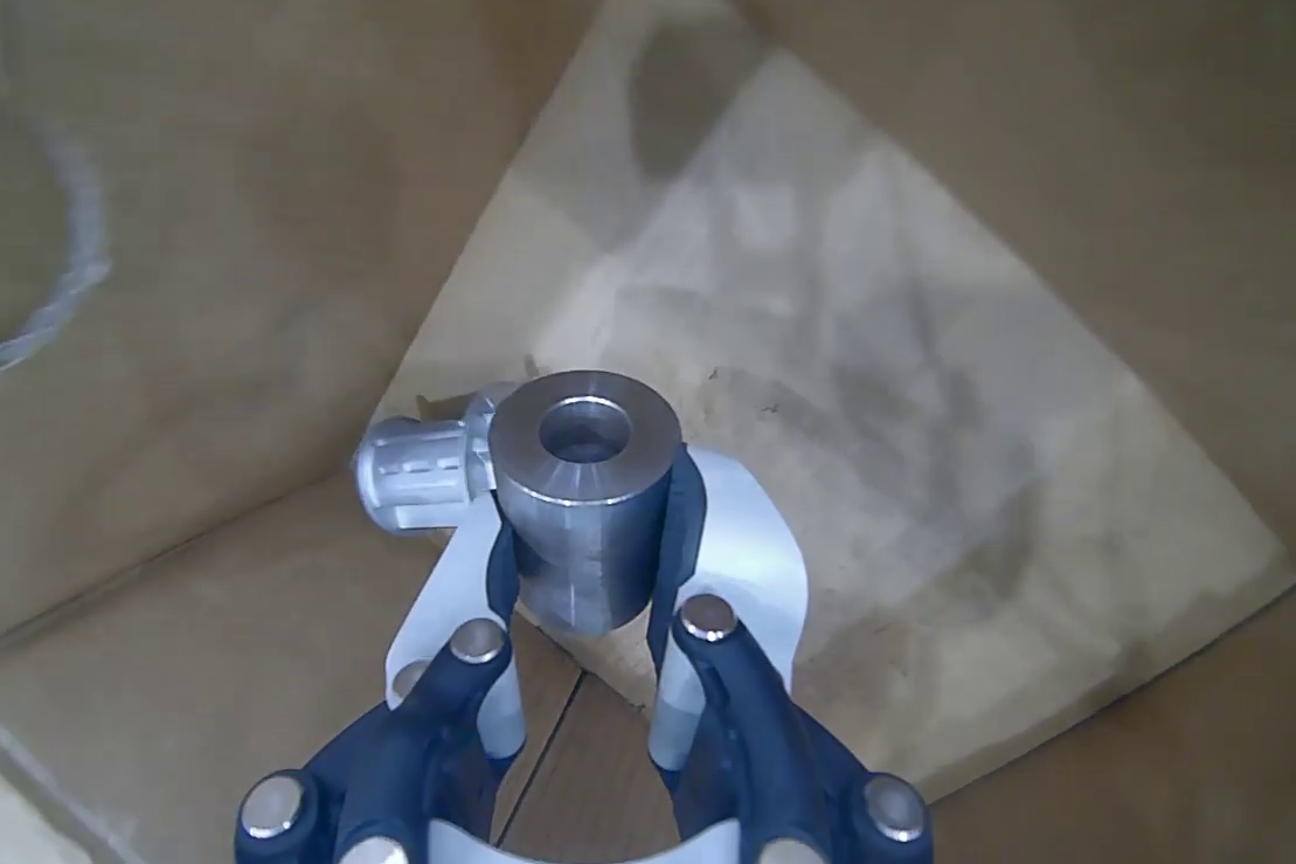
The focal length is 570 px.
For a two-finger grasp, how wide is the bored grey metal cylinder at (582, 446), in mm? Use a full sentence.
From the image, the width of the bored grey metal cylinder at (582, 446) is estimated at 33 mm.
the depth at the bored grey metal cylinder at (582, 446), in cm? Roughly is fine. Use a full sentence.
In this image, the depth of the bored grey metal cylinder at (582, 446) is roughly 13 cm.
